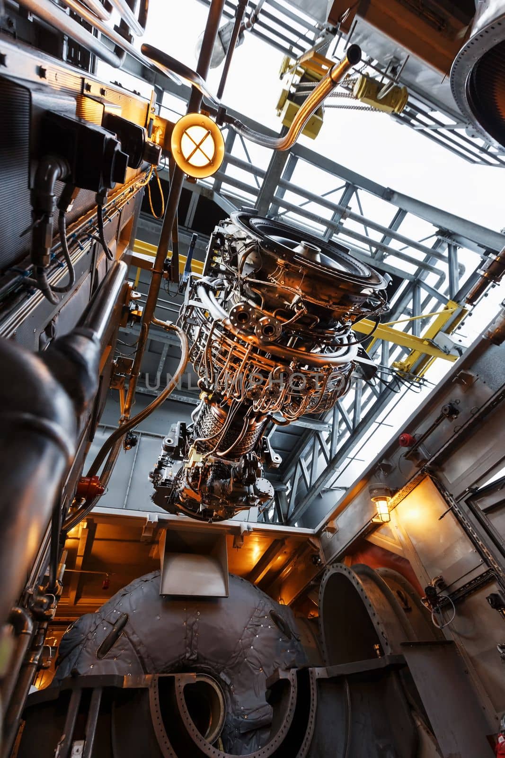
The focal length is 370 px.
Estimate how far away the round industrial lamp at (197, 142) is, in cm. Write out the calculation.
Edge pixels: (197, 113), (197, 179)
True size ≈ 32.7 cm
Apparent size = 179 − 113 = 66 px
Depth = focal length × true size ÷ apparent size = 370 × 32.7 ÷ 66 = 183.3 cm
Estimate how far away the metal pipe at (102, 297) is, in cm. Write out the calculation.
Edge pixels: (127, 264), (88, 330)
True size ≈ 17.4 cm
Apparent size = √((127 − 88)² + (330 − 264)²) = 77 px
Depth = focal length × true size ÷ apparent size = 370 × 17.4 ÷ 77 = 83.6 cm
